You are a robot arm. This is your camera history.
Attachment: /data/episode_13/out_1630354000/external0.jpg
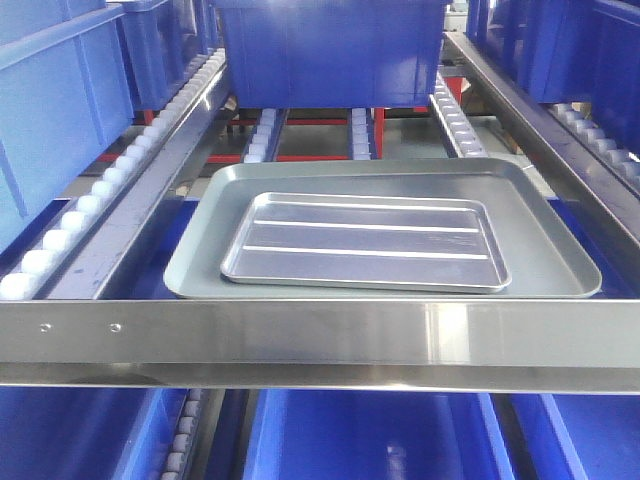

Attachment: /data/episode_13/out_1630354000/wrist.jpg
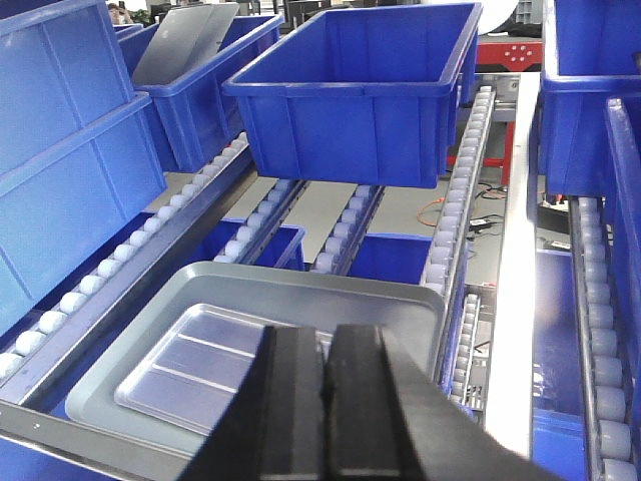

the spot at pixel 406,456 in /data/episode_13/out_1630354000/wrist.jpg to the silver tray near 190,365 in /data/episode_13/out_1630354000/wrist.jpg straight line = 48 centimeters
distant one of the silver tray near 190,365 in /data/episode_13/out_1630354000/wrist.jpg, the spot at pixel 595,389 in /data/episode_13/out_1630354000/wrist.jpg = The silver tray near 190,365 in /data/episode_13/out_1630354000/wrist.jpg
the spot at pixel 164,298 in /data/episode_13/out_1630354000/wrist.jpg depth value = 60 centimeters
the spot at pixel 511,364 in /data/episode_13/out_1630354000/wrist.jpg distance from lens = 47 centimeters
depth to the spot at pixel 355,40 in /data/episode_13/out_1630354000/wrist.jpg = 103 centimeters
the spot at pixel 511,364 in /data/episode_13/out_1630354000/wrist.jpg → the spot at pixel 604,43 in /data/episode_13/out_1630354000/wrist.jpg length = 77 centimeters
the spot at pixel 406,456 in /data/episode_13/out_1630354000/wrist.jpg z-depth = 7 centimeters
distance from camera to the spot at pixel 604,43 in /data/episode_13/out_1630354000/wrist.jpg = 94 centimeters
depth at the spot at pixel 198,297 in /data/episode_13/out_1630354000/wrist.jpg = 61 centimeters
